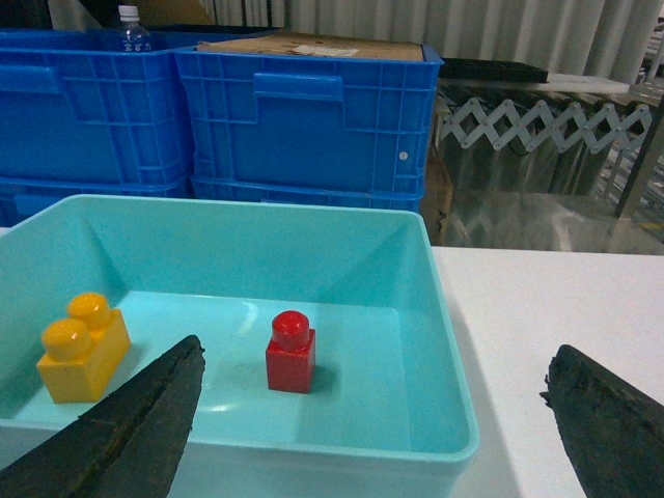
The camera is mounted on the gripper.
What's the camera depth reading for the red block @ [293, 352]? Give it in meters. Leave out the unit. -> 0.288
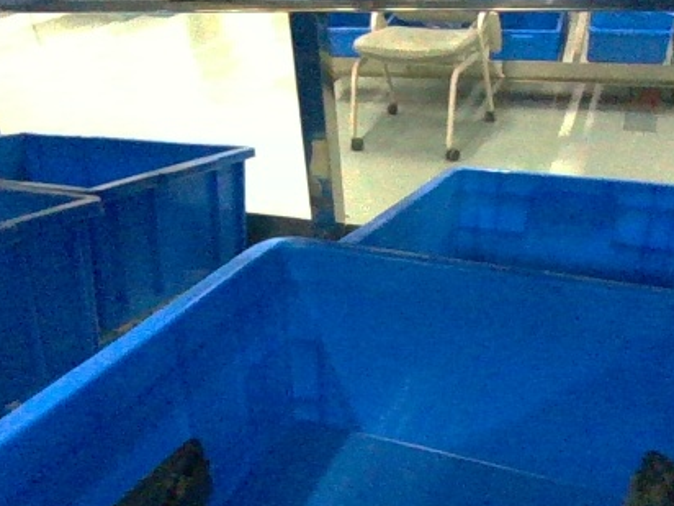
What's the camera depth reading for the spot at [167, 413]? Give it in meters. Leave out the unit. -> 0.373
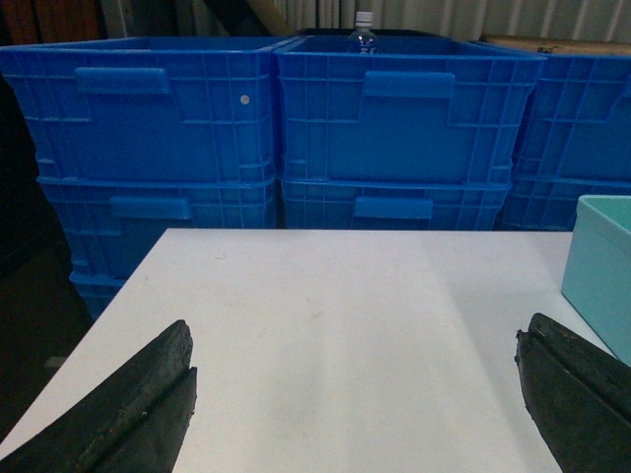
What's the camera depth reading for the spot at [106, 150]? Give it in meters. Leave out the unit. -> 0.489
